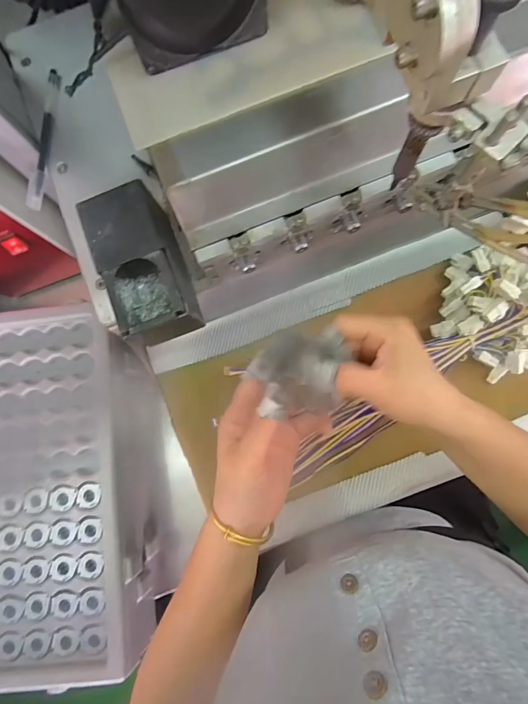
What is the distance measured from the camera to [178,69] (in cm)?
26.7

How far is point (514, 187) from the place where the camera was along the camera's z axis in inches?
15.34

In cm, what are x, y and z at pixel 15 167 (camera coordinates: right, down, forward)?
(-23.9, -17.7, 35.5)

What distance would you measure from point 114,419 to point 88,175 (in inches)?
10.13

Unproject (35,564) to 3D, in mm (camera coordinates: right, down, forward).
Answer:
(-249, 231, 403)

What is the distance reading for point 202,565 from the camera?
285 mm

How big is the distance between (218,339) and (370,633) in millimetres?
313

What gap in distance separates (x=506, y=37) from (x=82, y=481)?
551 mm

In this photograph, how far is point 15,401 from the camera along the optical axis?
1.401 feet

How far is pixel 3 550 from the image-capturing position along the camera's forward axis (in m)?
0.41

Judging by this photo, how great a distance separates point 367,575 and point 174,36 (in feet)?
1.24

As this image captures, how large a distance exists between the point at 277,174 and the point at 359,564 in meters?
0.33

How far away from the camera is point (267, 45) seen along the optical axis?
263 mm

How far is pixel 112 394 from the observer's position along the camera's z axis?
41.7 cm

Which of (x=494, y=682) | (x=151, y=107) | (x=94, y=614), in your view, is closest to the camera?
(x=494, y=682)

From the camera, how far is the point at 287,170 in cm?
35.2

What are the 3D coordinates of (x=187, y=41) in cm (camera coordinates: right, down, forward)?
(-5.2, -20.9, 24.9)

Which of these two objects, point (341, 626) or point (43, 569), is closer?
point (341, 626)

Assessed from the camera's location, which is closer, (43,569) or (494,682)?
(494,682)

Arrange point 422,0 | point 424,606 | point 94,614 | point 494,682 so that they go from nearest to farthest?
point 422,0
point 494,682
point 424,606
point 94,614

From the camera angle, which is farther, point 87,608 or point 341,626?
point 87,608

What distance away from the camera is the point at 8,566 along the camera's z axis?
0.41m

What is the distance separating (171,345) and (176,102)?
0.24m
